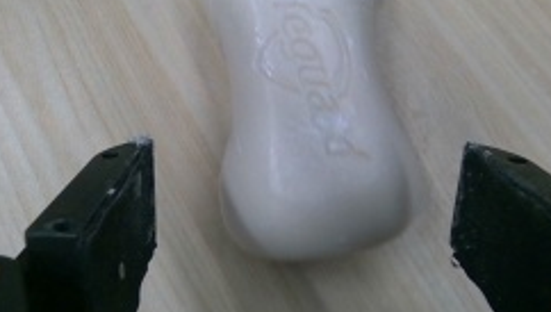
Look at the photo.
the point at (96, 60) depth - 147 mm.
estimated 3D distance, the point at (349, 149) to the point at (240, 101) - 29 mm.
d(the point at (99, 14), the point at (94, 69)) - 18 mm.
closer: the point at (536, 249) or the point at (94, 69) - The point at (536, 249).
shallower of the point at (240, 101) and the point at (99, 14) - The point at (240, 101).
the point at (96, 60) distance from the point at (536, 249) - 125 mm.
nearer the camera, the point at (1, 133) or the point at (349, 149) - The point at (349, 149).
